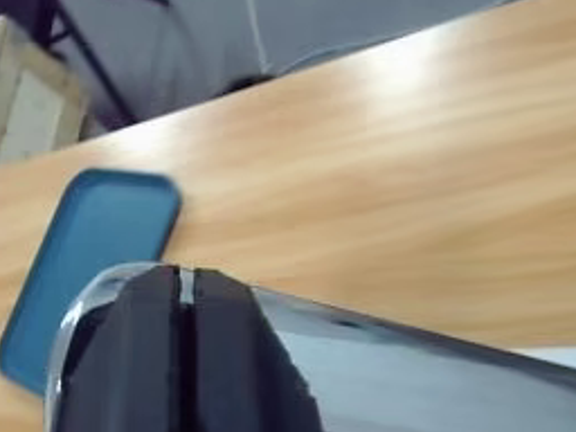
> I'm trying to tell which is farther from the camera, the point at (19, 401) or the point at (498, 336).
the point at (19, 401)
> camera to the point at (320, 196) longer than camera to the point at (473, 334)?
yes
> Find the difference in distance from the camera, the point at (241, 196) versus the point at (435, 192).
0.093 metres
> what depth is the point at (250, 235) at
0.566 metres
